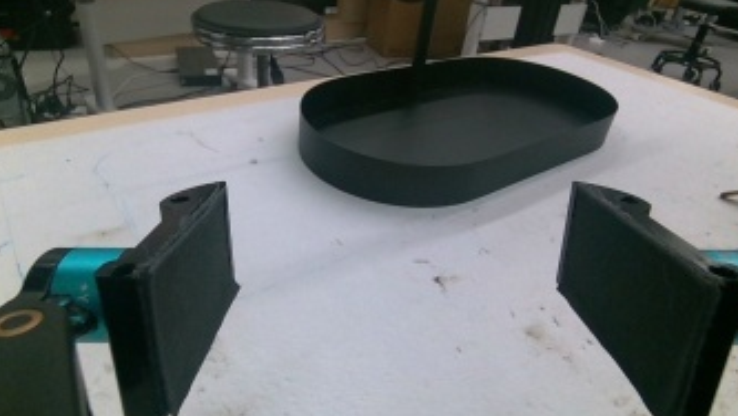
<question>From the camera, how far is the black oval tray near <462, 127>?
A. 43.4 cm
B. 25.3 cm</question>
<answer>A</answer>
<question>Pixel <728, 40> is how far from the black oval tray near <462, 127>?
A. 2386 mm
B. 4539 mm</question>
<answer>B</answer>
